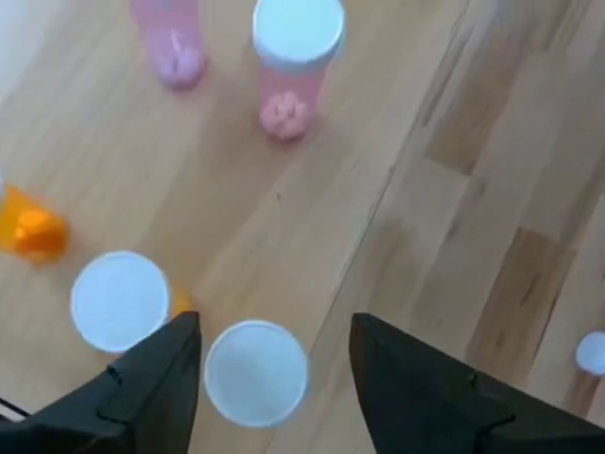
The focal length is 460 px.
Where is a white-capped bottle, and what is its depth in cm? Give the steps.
Location: (254, 372)
Endpoints: (255, 320), (255, 426)
Apparent size = 426 - 320 = 106 px
Actual size: about 2.6 cm
Distance from the camera = focal length * actual size / apparent size = 460 * 2.6 / 106 = 11.3 cm
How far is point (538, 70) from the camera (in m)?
0.344
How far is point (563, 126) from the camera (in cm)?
33.6
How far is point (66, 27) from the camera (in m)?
0.203
